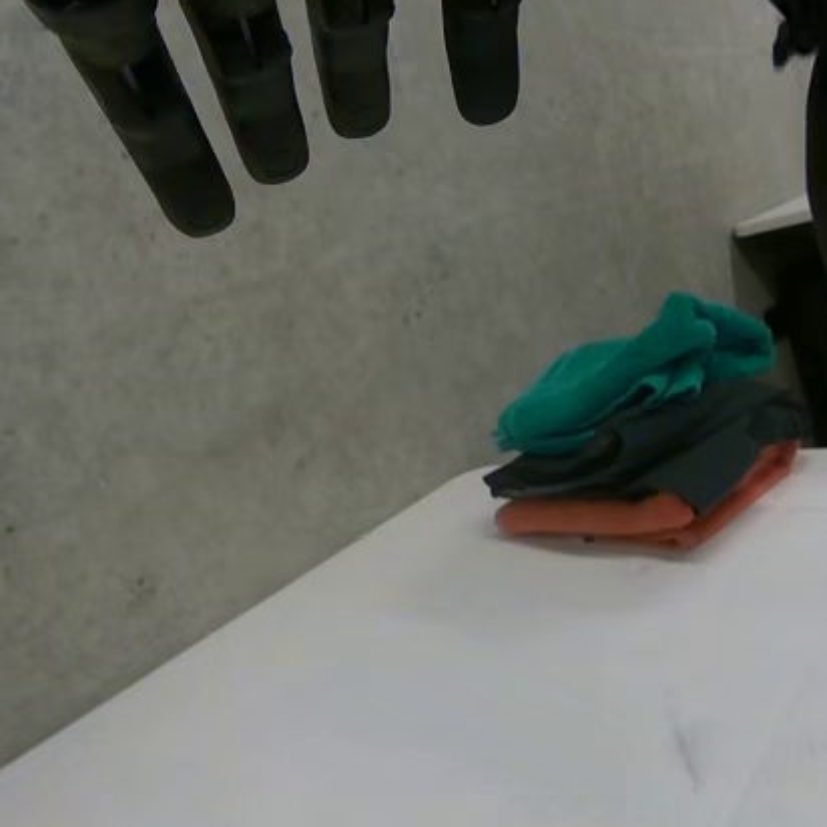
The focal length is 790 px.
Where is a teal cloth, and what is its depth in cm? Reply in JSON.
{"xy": [701, 342], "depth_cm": 61.1}
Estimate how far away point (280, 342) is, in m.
0.837
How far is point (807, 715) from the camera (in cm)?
40.3
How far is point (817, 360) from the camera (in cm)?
185.6
